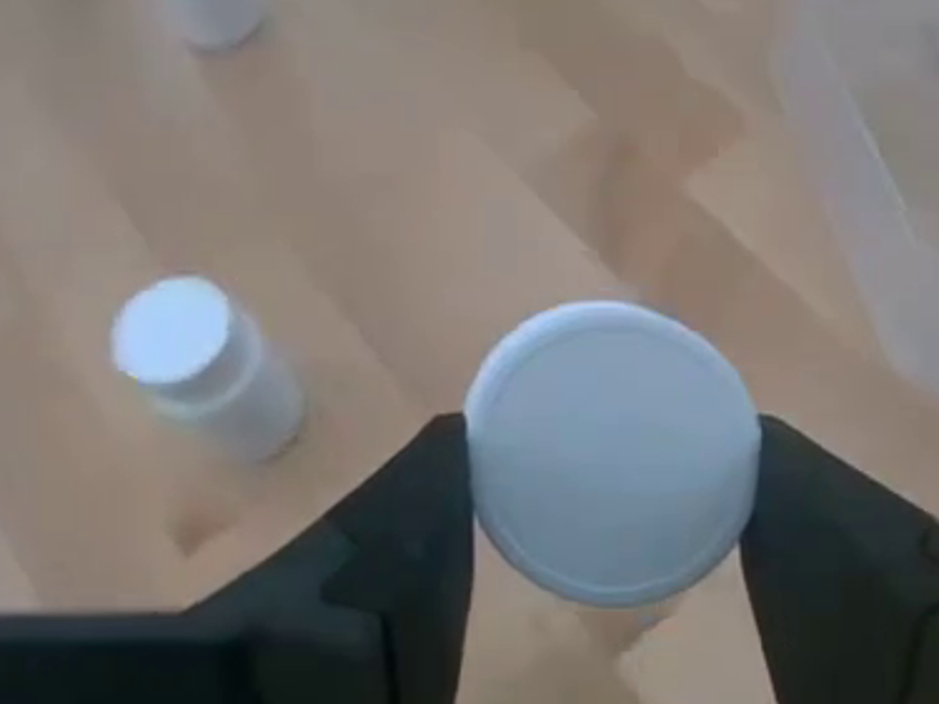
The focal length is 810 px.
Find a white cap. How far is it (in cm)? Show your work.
Position in the image: (614, 437)
Endpoints: (613, 304), (613, 605)
Span in the image = 605 − 304 = 301 px
Actual span ≈ 3.6 cm
Distance from the camera = focal length × actual span ÷ span in the image = 810 × 3.6 ÷ 301 = 9.7 cm
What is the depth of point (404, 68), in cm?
37.3
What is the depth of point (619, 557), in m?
0.097
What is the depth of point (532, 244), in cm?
30.1
